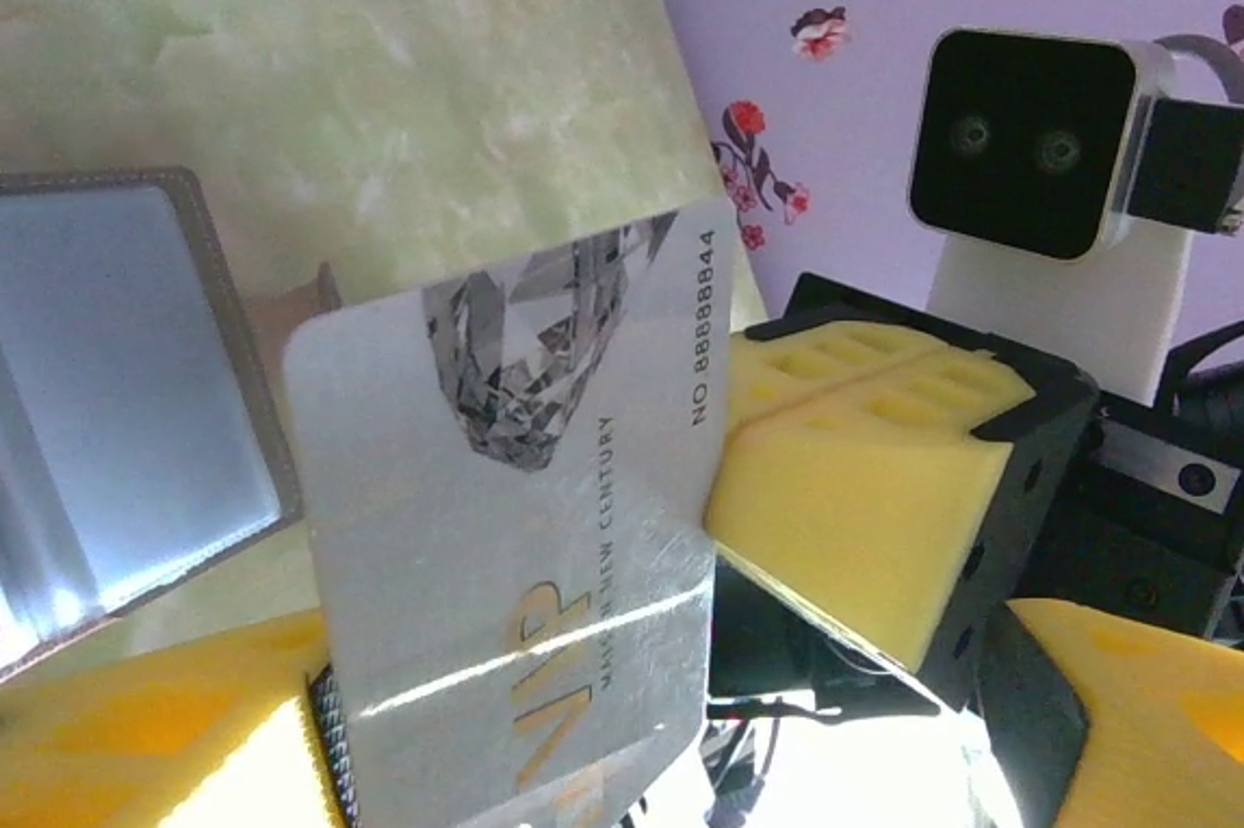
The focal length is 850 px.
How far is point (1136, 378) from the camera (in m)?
0.174
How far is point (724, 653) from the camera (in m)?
0.384
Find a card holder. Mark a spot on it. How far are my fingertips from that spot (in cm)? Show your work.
Where the fingertips would meet: at (703, 586), depth ≈ 9.5 cm
Card holder: at (120, 386), depth ≈ 20.2 cm
Forward = object depth − fingertip depth = 20.2 − 9.5 = 10.7 cm
Right of the fingertips ≈ -13.9 cm
Down from the fingertips ≈ -1.4 cm
Straight-line distance = √(forward² + right² + down²) = √(10.7² + (-13.9)² + (-1.4)²) = 17.6 cm
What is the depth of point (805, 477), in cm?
11.2
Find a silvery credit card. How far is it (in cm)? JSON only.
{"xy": [510, 493], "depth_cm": 7.9}
